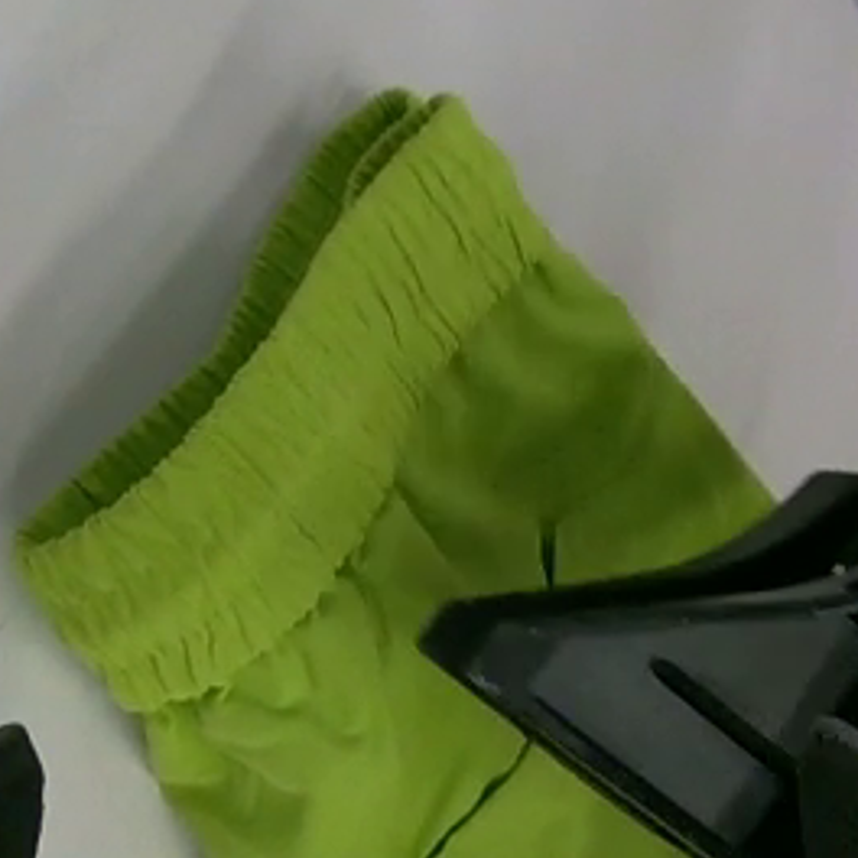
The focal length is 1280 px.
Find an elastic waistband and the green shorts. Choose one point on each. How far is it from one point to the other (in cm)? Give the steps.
Elastic waistband: pixel (212, 524), depth ≈ 26.9 cm
Green shorts: pixel (430, 414), depth ≈ 34.7 cm
Offset across the image ≈ 5.7 cm
Depth offset = 34.7 - 26.9 = 7.8 cm
Straight-line distance = √(offset across the image² + depth offset²) = √(5.7² + 7.8²) = 9.7 cm
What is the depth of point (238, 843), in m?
0.295
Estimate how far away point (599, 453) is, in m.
0.391
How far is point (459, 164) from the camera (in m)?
0.334
